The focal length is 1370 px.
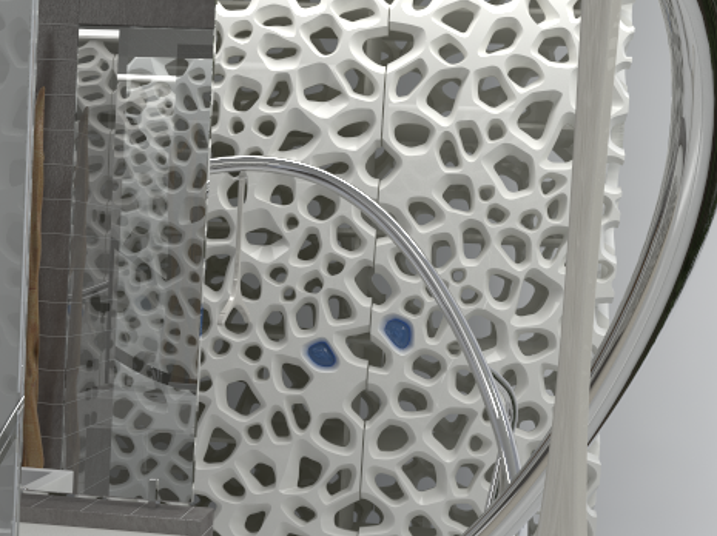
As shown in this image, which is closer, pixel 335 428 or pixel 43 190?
pixel 43 190

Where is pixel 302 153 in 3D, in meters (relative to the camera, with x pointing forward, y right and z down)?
(5.87, -0.24, -0.48)

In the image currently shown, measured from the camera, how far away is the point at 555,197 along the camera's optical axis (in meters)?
5.80

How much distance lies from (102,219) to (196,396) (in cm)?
53

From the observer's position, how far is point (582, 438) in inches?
32.0

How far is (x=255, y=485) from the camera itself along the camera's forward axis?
5887 millimetres

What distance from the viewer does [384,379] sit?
5.82 meters

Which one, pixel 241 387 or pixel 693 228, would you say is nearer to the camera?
pixel 693 228

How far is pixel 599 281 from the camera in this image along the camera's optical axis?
577cm

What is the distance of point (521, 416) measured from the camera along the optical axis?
6.92m

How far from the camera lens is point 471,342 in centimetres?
462

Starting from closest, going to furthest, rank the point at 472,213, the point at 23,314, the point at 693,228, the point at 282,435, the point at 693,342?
1. the point at 693,228
2. the point at 23,314
3. the point at 472,213
4. the point at 282,435
5. the point at 693,342

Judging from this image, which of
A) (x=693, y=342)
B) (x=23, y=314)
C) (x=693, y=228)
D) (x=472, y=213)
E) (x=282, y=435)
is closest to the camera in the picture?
(x=693, y=228)

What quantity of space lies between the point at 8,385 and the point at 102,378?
173cm

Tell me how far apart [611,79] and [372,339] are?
5.06 metres

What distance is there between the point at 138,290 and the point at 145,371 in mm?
219

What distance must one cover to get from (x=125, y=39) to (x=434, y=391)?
2.62 meters

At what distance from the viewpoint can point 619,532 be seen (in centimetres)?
798

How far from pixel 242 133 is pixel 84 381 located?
2.42 meters

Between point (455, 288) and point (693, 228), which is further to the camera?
point (455, 288)

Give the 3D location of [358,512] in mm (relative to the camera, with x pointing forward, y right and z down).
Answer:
(7000, 2, 1261)

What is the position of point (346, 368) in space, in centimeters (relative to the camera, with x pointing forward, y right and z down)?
(583, -5, 43)

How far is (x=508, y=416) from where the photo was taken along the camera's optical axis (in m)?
4.68
